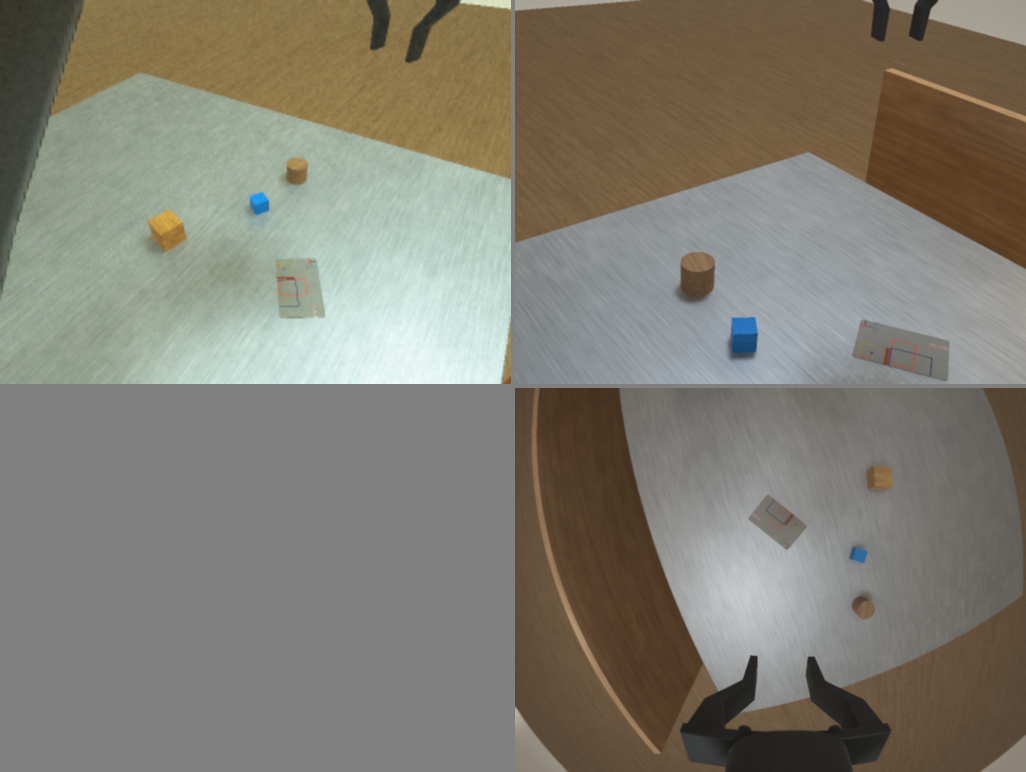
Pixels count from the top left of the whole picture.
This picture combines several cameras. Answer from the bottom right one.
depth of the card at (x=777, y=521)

38.7 centimeters

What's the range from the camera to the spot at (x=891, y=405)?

33.1 centimeters

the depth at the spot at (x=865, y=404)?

33.4 centimeters

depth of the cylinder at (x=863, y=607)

38.8 centimeters

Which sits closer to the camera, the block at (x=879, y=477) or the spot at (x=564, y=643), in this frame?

the block at (x=879, y=477)

